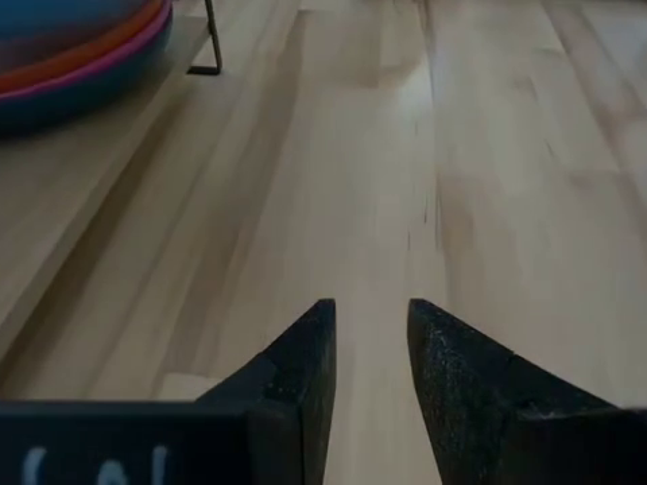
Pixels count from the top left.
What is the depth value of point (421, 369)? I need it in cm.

9.2 cm from the camera.

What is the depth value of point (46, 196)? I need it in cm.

20.8 cm from the camera.

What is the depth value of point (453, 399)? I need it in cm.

7.5 cm from the camera.

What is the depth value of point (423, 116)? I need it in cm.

34.5 cm from the camera.

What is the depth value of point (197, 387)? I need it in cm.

19.5 cm from the camera.

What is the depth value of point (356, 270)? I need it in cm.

24.2 cm from the camera.

